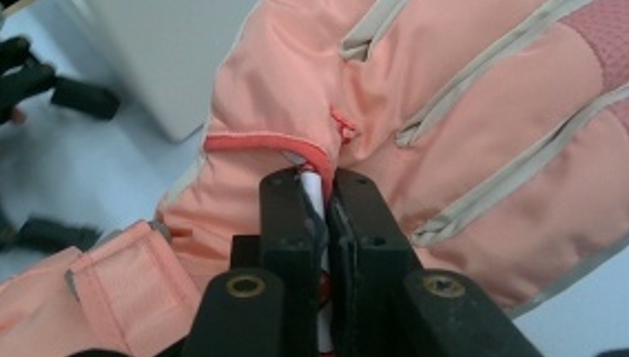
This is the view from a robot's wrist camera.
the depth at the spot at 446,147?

109 millimetres

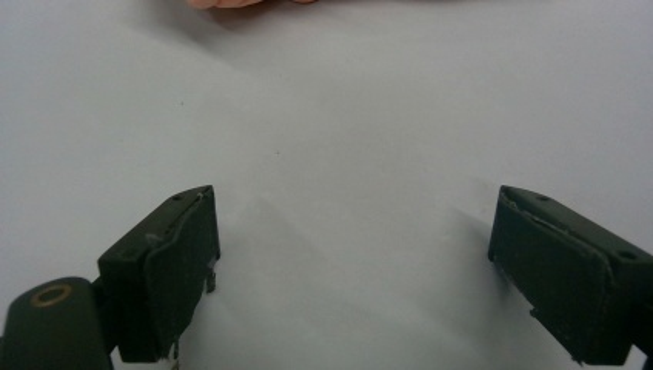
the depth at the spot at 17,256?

107 millimetres

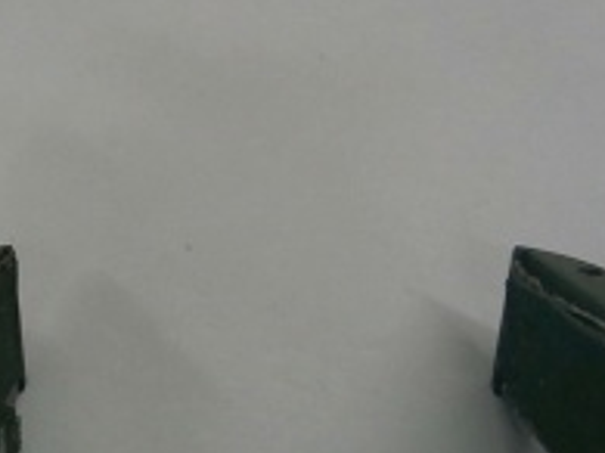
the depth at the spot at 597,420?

78 millimetres

